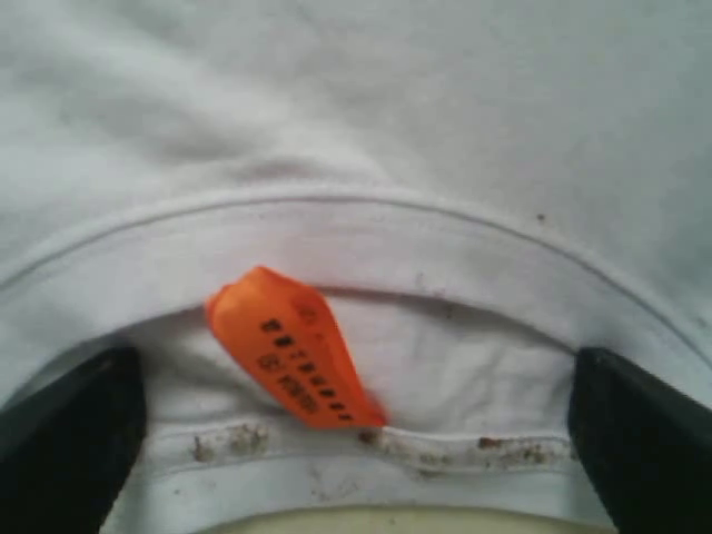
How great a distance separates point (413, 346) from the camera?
0.364 ft

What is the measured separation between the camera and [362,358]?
4.30 inches

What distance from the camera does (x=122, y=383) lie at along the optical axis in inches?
4.28

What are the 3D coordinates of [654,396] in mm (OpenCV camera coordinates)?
(51, 26, 94)

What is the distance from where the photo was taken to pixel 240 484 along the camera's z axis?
4.96 inches

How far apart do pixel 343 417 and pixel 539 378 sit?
44mm

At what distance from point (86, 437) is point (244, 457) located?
3.7 cm

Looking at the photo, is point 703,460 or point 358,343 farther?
point 358,343

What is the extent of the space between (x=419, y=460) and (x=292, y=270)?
53mm

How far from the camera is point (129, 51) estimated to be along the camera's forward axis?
0.093 m

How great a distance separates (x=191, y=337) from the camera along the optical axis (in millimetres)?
107

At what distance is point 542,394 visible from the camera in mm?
121

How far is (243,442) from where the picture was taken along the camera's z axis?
0.120 meters

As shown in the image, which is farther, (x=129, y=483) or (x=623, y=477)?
(x=129, y=483)

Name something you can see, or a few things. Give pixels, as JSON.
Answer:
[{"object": "orange tag", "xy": [296, 362]}, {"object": "back collar", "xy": [368, 238]}]

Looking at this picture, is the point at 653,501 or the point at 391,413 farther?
the point at 391,413

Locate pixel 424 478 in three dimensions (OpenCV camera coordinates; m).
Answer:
(0.016, 0.055, 0.128)

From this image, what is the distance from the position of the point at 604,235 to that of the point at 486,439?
5.0 cm
